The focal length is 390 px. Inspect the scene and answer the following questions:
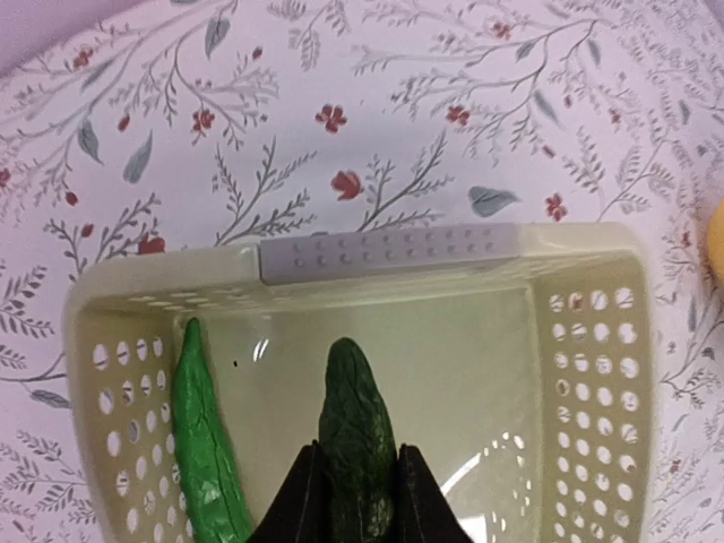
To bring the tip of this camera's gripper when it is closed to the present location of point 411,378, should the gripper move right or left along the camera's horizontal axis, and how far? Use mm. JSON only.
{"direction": "right", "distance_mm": 26}

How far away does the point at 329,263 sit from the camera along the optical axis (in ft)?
0.345

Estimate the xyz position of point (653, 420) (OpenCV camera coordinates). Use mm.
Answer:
(120, 63, 117)

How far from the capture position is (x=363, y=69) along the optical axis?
20.5 centimetres

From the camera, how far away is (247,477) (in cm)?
16.7

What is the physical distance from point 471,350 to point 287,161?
13.6 cm

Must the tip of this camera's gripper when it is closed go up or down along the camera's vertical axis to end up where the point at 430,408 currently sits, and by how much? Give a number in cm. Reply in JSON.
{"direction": "down", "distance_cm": 2.0}

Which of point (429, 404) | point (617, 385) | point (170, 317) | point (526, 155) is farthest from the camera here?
point (526, 155)

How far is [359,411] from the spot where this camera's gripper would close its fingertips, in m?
0.017

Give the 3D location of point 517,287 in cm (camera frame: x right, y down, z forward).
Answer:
(8.7, 1.2, 19.8)

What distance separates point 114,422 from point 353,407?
85 mm

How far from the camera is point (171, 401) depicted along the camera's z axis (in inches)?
6.09

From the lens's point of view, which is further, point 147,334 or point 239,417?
point 239,417

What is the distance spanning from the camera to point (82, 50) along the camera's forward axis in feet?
0.598

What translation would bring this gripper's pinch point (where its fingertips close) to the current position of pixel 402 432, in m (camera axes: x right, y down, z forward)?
(0.022, 0.032, 0.087)

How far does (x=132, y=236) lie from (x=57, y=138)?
90 millimetres

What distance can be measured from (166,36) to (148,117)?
0.196ft

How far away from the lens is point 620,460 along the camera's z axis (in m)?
0.130

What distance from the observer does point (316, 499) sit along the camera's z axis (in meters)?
0.072

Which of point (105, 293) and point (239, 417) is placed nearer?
point (105, 293)

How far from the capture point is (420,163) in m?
0.202

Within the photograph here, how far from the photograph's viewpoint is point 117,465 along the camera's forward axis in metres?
0.100

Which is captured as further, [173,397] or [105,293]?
[173,397]

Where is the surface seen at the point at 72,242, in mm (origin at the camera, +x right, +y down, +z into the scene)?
(-156, -13, 171)

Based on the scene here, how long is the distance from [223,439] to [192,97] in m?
0.179

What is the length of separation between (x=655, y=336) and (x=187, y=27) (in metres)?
0.296

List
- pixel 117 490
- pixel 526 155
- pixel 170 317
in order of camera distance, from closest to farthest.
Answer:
pixel 117 490
pixel 170 317
pixel 526 155
